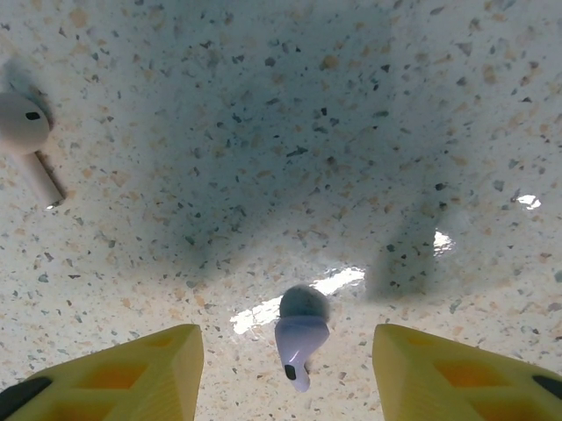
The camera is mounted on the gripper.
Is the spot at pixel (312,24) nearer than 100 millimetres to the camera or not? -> yes
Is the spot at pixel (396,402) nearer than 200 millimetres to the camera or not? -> yes
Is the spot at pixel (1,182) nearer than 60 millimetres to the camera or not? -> no
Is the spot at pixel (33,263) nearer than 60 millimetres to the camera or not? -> no
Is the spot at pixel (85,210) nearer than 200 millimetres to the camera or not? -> yes
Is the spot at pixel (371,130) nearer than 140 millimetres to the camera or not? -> yes
